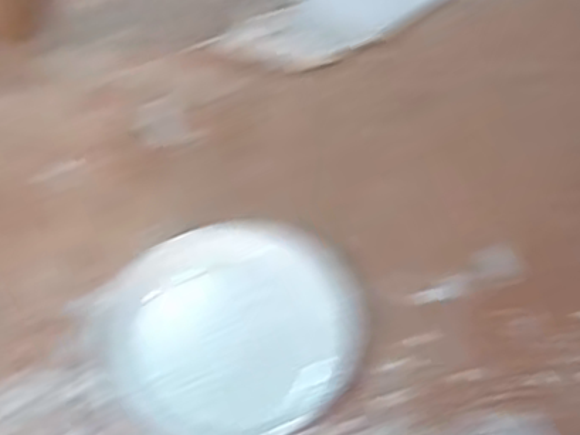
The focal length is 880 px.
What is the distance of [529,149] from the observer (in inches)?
31.01

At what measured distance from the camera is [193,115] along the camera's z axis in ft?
2.63

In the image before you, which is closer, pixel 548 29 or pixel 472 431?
pixel 472 431

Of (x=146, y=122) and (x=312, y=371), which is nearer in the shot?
(x=312, y=371)

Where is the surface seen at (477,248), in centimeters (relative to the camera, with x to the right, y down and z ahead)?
(16.3, 2.7, 75.8)

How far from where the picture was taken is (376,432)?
24.91 inches

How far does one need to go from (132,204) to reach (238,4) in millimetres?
231

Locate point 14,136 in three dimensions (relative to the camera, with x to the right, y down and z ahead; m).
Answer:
(-0.238, -0.070, 0.793)

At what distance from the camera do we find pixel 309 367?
635 mm

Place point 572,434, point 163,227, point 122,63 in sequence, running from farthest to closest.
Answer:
point 122,63 > point 163,227 > point 572,434

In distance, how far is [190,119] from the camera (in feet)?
2.63

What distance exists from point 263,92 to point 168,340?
0.28 meters

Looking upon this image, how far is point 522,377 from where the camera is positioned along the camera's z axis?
0.65 m

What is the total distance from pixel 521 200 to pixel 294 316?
0.26 meters

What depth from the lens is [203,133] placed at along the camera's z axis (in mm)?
795

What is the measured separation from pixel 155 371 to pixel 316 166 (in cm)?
25.5

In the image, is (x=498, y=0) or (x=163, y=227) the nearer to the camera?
(x=163, y=227)

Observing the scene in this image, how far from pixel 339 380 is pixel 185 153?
0.26m

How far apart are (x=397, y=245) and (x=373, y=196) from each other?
0.175 ft

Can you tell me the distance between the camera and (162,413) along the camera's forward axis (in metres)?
0.61

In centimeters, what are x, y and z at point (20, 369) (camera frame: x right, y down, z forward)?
(-19.9, 11.3, 67.5)

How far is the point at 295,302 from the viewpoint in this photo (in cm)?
64.0

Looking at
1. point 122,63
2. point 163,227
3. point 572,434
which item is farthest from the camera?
point 122,63
